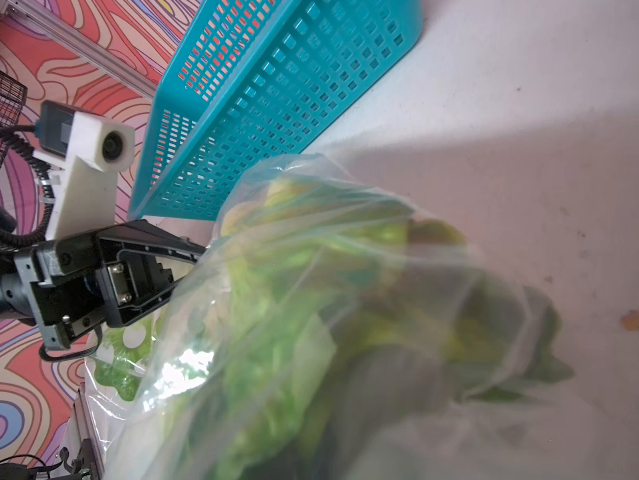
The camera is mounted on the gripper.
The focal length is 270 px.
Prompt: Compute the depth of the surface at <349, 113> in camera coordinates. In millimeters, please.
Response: around 254 millimeters

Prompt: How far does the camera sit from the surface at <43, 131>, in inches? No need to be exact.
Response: around 7 inches

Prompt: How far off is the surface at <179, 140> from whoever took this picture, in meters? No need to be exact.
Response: around 0.38 meters

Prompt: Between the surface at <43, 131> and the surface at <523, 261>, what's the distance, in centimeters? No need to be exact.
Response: around 30 centimeters

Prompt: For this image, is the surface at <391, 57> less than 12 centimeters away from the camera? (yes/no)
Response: no

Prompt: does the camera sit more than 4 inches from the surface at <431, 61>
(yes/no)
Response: yes

